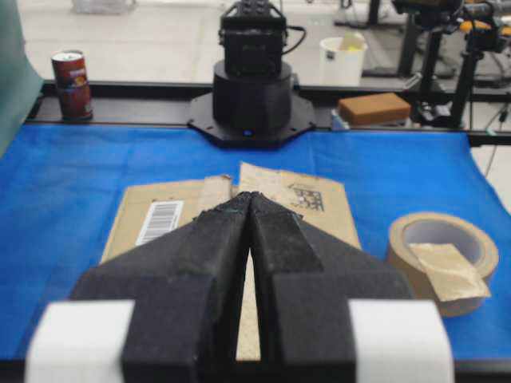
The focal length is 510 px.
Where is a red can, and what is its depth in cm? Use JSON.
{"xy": [71, 84], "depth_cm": 80.9}
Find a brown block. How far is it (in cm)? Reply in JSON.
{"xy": [373, 108], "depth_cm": 81.9}
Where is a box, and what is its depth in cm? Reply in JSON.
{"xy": [160, 211], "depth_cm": 44.5}
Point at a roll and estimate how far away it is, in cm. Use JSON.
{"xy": [441, 254], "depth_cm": 49.5}
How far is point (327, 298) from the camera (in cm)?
7.0
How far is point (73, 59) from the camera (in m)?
0.795
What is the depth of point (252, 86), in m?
0.723
